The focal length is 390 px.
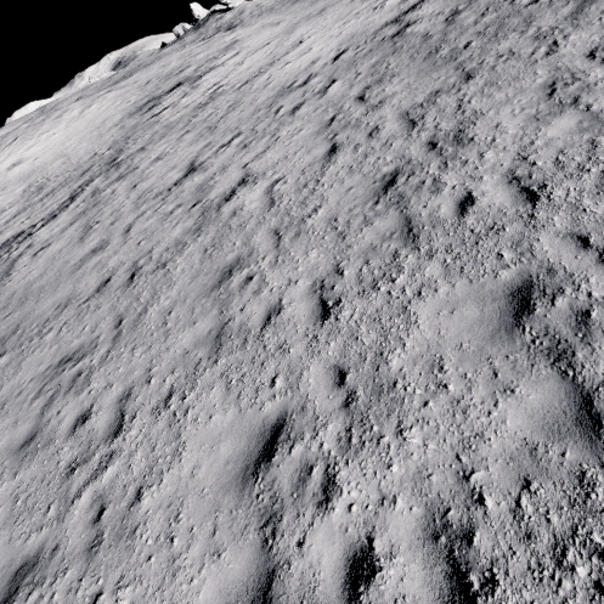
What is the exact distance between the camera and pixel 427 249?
264 inches

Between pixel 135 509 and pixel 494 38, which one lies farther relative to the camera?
pixel 494 38

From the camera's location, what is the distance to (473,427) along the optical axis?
471 cm

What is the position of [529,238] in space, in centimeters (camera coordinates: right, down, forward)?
(362, -102, 595)

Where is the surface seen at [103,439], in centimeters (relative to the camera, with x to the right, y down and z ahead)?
(-341, 234, 715)

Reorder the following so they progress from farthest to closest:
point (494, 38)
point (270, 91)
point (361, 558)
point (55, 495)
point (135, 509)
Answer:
point (270, 91), point (494, 38), point (55, 495), point (135, 509), point (361, 558)

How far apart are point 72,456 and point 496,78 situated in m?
12.3

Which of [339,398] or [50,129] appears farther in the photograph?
[50,129]

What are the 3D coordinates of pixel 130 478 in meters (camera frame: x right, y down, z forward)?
(-2.62, 2.68, 6.40)

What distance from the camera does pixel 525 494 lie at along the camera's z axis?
162 inches

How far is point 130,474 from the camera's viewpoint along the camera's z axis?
644cm

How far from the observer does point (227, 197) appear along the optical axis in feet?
35.9

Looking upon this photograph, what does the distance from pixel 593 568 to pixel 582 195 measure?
519 centimetres

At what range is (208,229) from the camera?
1026 centimetres

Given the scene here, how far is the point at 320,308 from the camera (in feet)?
22.7

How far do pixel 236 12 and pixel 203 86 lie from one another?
2933cm

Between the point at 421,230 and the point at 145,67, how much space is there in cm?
3523

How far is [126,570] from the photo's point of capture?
550 centimetres

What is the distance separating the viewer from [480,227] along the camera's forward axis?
6.49 m

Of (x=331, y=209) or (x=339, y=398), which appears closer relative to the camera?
(x=339, y=398)

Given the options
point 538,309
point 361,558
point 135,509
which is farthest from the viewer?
point 135,509

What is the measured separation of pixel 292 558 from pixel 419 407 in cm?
230

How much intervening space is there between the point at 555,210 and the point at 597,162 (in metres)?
1.33
